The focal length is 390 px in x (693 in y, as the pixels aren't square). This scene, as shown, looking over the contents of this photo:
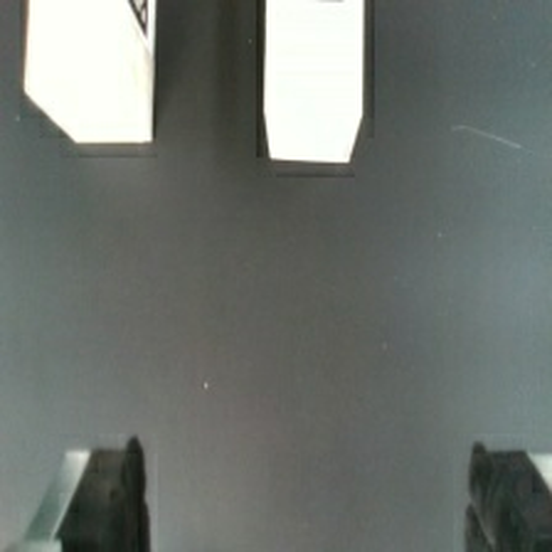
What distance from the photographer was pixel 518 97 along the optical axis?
0.149 m

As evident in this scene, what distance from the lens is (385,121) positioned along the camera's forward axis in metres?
0.151

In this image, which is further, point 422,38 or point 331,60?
point 422,38

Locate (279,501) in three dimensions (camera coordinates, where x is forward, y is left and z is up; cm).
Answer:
(14.3, 0.0, -4.7)

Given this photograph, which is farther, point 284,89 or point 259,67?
point 259,67

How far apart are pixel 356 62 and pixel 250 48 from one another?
51 mm

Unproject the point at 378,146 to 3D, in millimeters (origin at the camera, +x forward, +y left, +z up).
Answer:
(150, -38, 27)

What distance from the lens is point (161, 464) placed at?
0.146m

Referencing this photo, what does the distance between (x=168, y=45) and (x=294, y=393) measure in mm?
92

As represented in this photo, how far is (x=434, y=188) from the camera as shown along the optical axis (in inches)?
5.84

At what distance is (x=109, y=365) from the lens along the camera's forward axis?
0.149 meters

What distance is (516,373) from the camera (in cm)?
14.3

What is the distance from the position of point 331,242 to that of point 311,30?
46mm

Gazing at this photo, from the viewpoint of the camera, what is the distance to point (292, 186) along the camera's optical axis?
15.1 centimetres

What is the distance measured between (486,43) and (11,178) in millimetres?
189

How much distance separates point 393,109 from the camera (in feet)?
0.495

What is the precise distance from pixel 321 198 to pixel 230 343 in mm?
47

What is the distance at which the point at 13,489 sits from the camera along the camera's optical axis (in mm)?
147

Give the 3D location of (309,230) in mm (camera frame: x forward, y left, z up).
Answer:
(149, -11, 9)

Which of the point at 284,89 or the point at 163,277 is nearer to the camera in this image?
the point at 284,89

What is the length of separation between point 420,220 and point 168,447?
106 millimetres
